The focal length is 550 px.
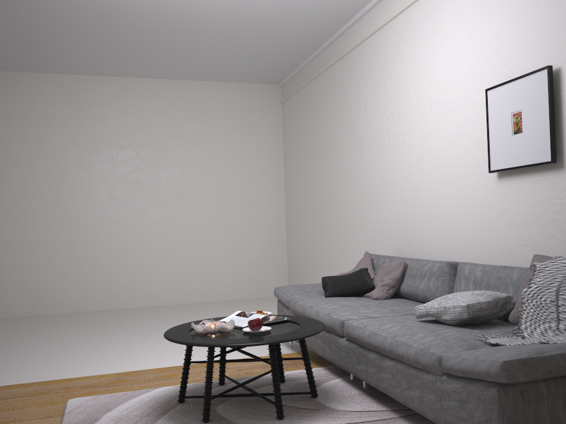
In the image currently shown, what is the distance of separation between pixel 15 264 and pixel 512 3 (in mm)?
6515

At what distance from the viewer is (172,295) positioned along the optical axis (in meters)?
7.82

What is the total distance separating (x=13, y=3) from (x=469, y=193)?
4436 mm

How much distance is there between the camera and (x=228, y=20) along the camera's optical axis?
5772 millimetres

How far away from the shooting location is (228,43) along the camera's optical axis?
646 cm

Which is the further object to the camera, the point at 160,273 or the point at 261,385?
the point at 160,273

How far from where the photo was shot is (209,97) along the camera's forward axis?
8085mm

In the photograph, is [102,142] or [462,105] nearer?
[462,105]

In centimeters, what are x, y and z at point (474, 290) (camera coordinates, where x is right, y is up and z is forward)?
(120, -49, 343)

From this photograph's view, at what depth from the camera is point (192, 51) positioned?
22.0ft

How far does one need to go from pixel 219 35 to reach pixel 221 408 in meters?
4.39

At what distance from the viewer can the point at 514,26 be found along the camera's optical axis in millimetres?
3559

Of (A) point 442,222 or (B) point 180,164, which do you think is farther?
(B) point 180,164

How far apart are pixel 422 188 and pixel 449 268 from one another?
1099 mm

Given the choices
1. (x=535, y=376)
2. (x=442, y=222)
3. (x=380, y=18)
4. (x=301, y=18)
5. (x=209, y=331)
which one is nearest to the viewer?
(x=535, y=376)

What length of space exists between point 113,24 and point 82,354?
3337 millimetres

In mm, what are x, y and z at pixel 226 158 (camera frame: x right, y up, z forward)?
(-835, 789, 8122)

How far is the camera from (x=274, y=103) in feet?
27.5

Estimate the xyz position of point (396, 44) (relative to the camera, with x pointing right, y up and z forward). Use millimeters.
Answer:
(1039, 1527, 5019)

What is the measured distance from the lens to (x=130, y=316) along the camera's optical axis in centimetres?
686

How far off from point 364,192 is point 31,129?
457 cm

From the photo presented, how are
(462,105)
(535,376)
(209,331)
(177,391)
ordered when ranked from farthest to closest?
(462,105), (177,391), (209,331), (535,376)

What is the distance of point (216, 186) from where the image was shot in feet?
26.5
